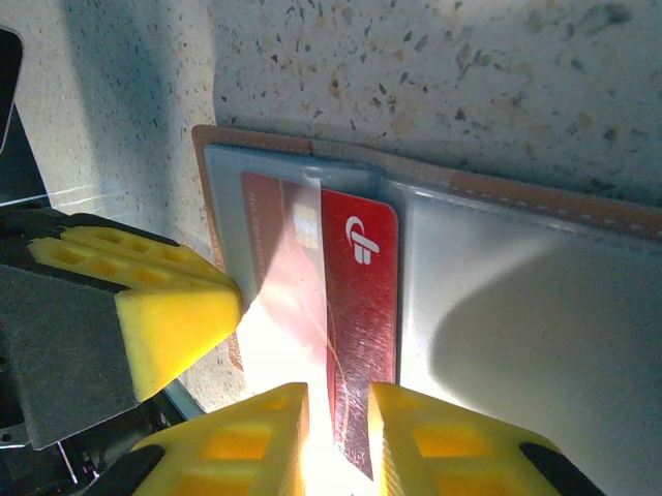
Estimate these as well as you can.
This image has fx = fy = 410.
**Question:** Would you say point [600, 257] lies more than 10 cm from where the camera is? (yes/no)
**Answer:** no

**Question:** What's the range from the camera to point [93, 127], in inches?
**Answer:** 10 in or so.

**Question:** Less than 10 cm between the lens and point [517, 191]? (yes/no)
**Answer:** yes

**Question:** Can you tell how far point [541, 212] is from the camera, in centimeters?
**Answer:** Depth: 6 cm.

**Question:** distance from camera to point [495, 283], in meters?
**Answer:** The camera is 0.07 m from point [495, 283].

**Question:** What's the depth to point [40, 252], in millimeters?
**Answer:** I'd estimate 115 mm.

